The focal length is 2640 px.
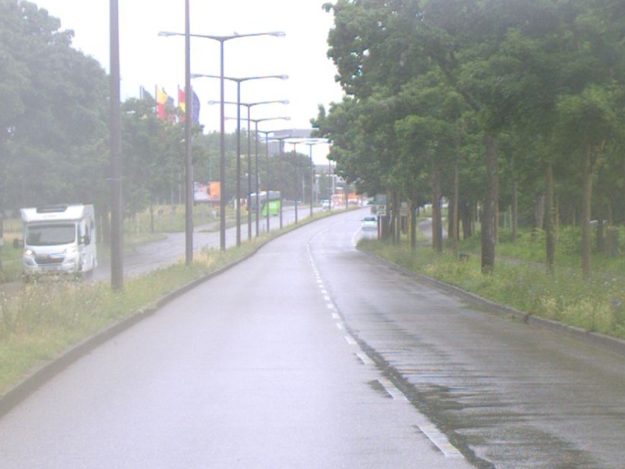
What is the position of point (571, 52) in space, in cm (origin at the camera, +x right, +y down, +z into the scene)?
(498, -347, 5096)

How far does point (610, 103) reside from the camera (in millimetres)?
49673

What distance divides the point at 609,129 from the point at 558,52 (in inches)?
69.1

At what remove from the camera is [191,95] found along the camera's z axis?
16690 mm

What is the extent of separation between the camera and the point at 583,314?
4272 cm

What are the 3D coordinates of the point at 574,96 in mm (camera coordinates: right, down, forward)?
(5122, -2686, 51866)

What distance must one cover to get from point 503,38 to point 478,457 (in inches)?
1632

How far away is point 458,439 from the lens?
18912 millimetres

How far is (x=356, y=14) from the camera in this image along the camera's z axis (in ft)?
224

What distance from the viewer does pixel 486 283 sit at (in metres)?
65.2

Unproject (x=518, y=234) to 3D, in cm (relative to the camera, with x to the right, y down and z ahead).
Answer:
(541, -1, 6984)

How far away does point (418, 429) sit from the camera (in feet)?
65.0

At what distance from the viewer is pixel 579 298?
4364cm

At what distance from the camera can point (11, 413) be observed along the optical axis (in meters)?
19.6
